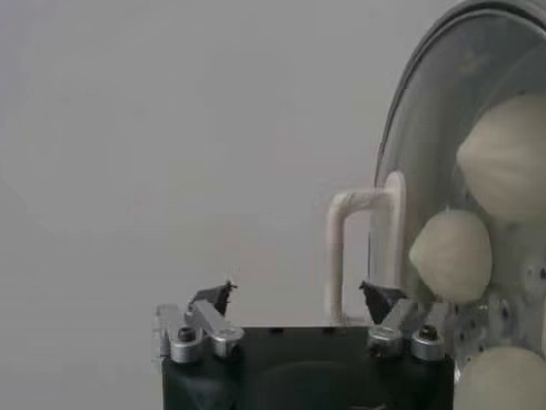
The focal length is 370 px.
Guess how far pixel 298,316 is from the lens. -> 54.3 centimetres
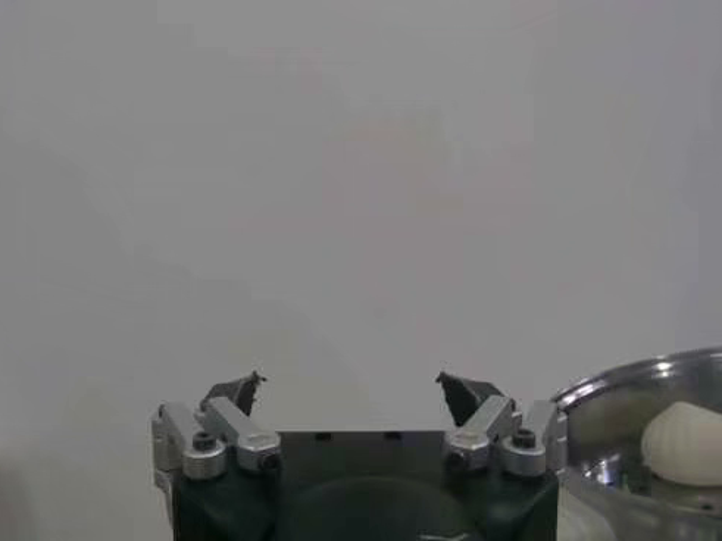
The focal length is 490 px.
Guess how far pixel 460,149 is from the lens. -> 62.1 centimetres
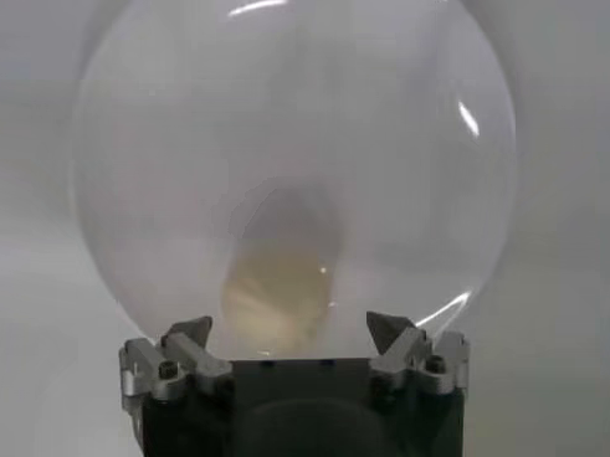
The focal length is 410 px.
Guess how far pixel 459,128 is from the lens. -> 31.8 centimetres
